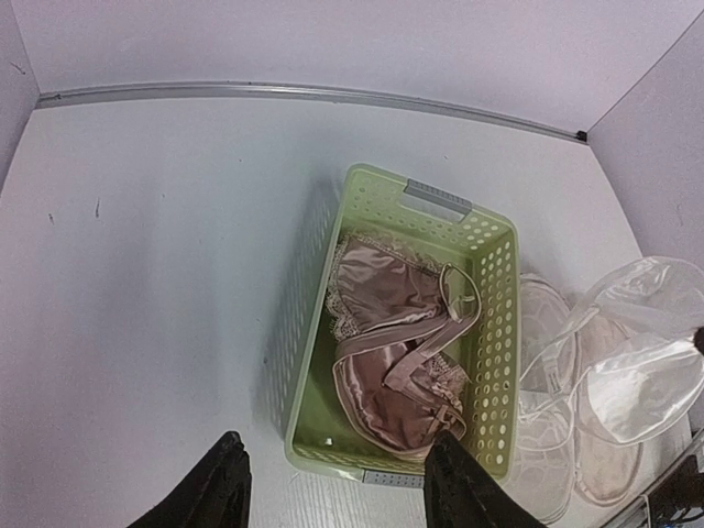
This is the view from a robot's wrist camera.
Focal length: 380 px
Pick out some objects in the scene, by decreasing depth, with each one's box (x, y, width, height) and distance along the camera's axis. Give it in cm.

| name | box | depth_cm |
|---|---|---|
| pink satin fabric bag | [327, 234, 154, 227] | 35.2 |
| green plastic basket | [286, 165, 234, 322] | 32.9 |

